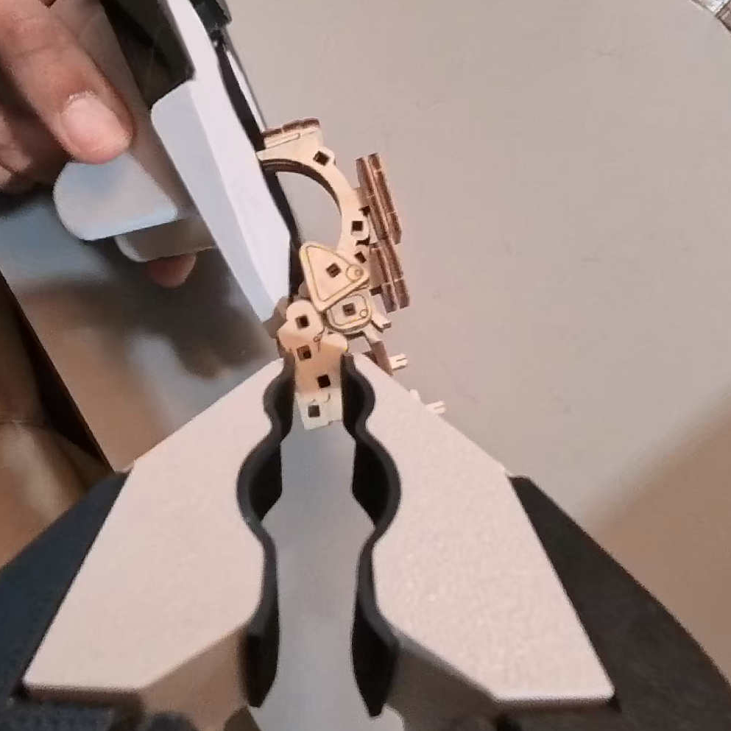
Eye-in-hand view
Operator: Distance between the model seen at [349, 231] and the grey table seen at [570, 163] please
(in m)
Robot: 0.185 m
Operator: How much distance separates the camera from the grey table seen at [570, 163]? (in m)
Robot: 0.308 m
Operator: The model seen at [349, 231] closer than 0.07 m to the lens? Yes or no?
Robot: no
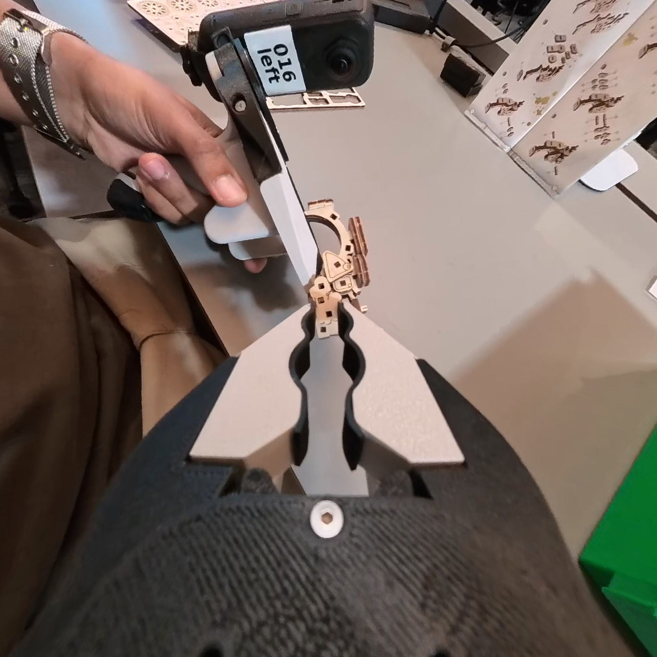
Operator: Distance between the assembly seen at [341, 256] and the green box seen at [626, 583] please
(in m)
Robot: 0.241 m
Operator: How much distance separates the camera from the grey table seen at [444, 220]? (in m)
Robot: 0.295 m
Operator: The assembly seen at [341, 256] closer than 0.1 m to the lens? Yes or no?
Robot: no
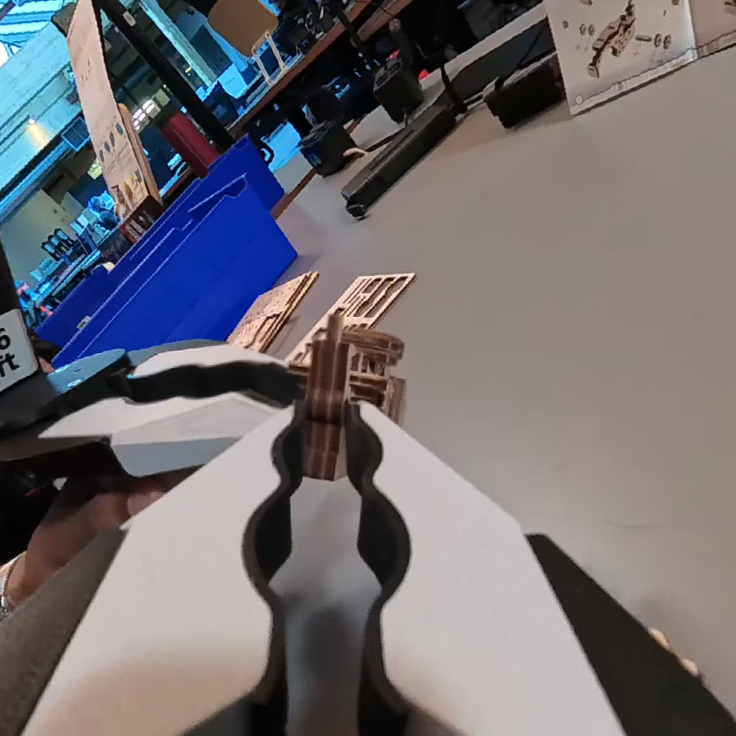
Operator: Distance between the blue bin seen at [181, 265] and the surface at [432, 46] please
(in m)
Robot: 2.072 m
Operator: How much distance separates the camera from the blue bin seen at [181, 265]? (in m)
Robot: 0.671 m
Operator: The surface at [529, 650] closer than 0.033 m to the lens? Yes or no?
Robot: no
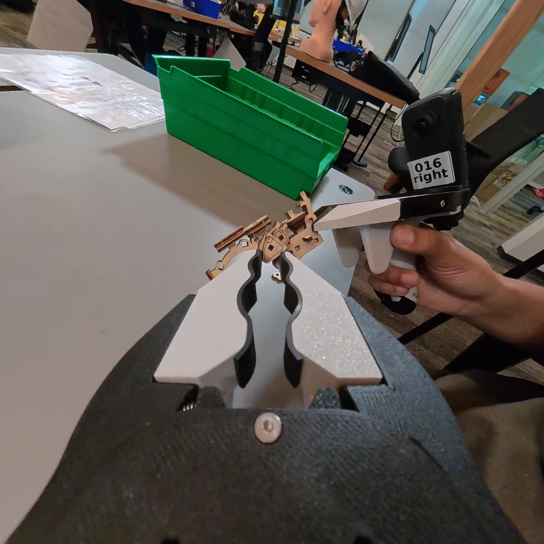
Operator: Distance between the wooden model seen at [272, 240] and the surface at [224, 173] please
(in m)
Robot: 0.282 m
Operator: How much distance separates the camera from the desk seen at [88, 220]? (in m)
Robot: 0.238 m
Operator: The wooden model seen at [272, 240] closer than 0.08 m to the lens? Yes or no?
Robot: no
